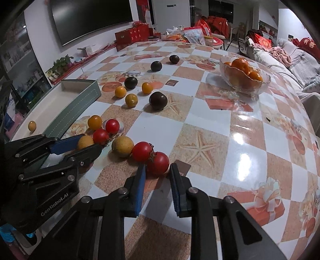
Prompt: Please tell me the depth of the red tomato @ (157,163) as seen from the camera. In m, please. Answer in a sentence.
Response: In camera coordinates, the red tomato @ (157,163) has a depth of 0.11 meters.

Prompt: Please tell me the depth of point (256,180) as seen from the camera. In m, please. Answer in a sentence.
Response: From the viewpoint of this photo, point (256,180) is 0.10 meters away.

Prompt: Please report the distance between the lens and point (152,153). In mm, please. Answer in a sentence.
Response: Along the camera's viewing axis, point (152,153) is 119 millimeters out.

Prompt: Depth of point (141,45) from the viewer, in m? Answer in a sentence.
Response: Point (141,45) appears at a camera distance of 0.45 meters.

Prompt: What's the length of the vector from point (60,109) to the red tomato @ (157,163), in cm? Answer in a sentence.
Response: Measured point to point, point (60,109) and the red tomato @ (157,163) are 27 centimeters apart.

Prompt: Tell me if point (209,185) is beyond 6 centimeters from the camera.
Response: yes

